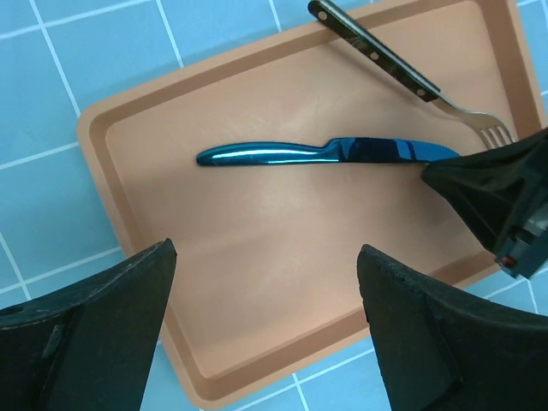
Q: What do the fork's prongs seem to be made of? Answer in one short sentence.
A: They seem to be made of metal.
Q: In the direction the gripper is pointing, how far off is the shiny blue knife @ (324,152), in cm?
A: I'd say 11.2 cm.
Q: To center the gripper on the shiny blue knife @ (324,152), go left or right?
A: Right, no doubt.
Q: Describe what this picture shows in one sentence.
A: A shiny blue knife and a fork lie in a tan tray on a blue surface with white grid lines, with dark gripper parts around the edges.
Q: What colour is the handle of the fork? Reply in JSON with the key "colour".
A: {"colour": "black"}
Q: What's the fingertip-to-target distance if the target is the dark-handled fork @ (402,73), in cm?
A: I'd put it at 17.5 cm.
